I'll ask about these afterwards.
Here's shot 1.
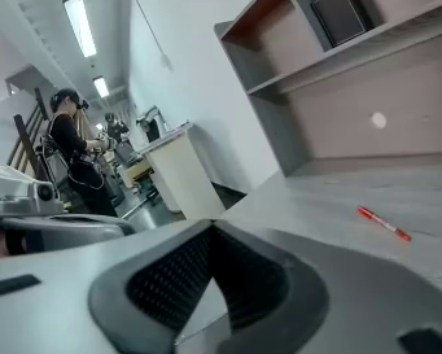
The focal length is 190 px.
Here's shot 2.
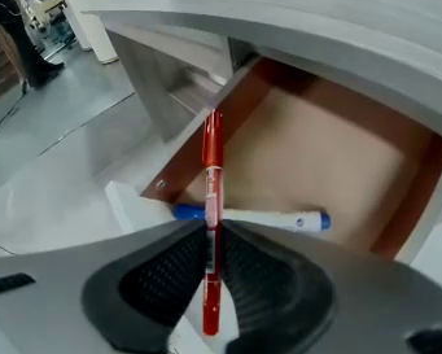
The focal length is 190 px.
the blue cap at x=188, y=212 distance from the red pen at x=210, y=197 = 9.2 cm.
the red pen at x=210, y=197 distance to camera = 11.9 cm.
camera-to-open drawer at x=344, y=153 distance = 14.9 cm.
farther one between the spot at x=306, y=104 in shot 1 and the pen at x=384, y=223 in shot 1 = The spot at x=306, y=104 in shot 1.
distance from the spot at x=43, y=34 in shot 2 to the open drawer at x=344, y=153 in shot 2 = 406.0 cm.
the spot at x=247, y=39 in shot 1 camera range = 53.1 cm.
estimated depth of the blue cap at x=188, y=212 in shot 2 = 20.4 cm.
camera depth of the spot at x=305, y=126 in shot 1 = 61.8 cm.
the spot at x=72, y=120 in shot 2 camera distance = 83.4 cm.
